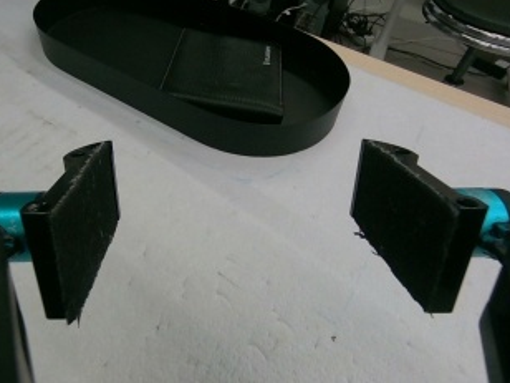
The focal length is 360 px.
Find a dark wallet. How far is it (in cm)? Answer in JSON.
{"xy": [226, 68], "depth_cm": 30.5}
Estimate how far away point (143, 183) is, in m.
0.236
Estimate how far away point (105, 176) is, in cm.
10.2
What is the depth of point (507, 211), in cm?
7.9
